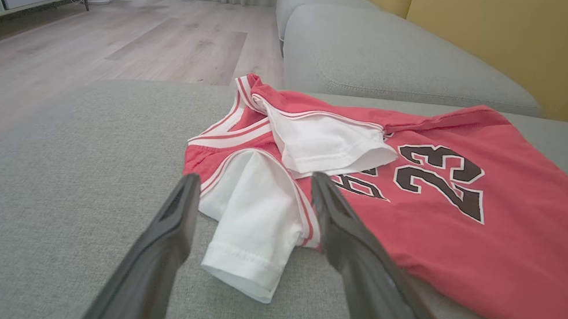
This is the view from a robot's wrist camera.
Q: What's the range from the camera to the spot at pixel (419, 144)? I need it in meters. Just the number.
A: 0.327
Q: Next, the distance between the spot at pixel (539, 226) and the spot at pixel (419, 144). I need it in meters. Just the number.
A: 0.126
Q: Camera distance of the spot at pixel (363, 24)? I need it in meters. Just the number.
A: 1.025
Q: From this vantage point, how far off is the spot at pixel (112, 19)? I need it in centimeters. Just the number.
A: 217.6
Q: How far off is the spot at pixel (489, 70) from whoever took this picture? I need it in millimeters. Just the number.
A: 767
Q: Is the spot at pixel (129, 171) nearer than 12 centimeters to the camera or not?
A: no
